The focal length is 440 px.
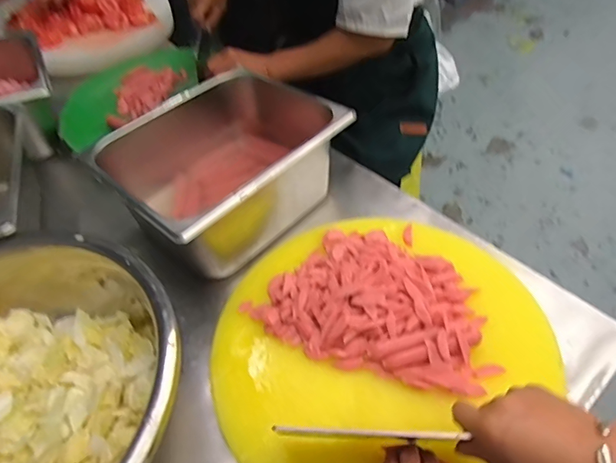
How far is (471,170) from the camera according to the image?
1.663 metres

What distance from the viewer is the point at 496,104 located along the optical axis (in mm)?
1936

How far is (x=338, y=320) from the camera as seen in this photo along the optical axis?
1.663 ft

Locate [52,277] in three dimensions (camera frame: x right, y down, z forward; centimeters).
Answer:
(-33.4, 6.1, 57.2)

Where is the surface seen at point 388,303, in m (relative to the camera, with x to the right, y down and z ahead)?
(0.093, 0.084, 0.506)

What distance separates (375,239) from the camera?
23.31 inches

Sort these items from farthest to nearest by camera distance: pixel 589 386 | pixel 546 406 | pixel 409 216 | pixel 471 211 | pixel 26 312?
pixel 471 211 → pixel 409 216 → pixel 26 312 → pixel 589 386 → pixel 546 406

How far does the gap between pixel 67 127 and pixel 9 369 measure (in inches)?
18.67

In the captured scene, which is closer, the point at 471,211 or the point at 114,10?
the point at 114,10

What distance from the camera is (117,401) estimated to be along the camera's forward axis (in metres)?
0.436

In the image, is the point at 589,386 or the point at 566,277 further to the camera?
the point at 566,277

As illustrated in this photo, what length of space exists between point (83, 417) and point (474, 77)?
6.753 feet

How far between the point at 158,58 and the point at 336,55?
1.185 feet

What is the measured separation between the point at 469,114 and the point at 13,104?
5.420ft

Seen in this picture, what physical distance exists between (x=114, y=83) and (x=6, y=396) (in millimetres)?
619

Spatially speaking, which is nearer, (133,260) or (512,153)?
(133,260)

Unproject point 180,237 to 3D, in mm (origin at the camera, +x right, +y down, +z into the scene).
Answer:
(-144, 7, 495)

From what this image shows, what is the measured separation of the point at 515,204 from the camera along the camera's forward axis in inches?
61.12

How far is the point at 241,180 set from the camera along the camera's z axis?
27.98 inches

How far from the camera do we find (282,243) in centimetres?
68.5

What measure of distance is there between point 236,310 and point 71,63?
0.703 meters

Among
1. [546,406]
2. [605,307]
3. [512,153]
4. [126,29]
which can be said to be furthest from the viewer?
[512,153]

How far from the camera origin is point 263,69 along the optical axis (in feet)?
2.763
